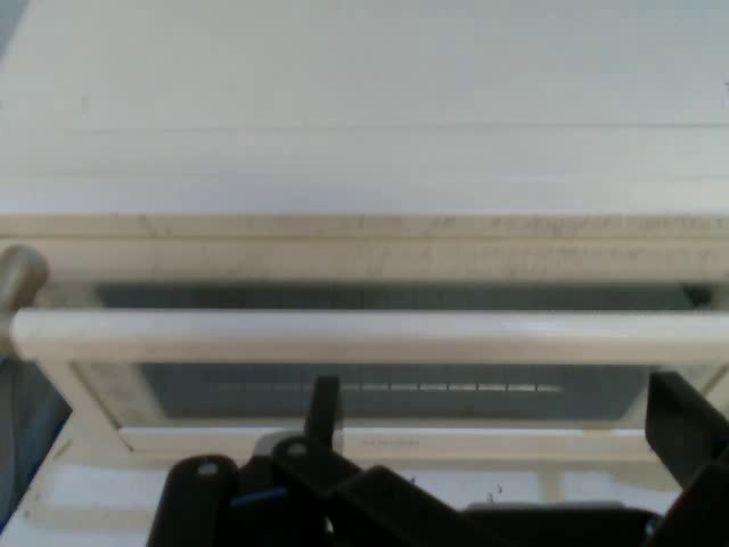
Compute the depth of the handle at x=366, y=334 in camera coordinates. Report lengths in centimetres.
29.8 centimetres
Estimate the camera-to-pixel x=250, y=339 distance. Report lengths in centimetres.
29.6 centimetres
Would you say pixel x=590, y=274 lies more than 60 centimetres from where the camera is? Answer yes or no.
no
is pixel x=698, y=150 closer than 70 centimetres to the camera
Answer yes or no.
yes
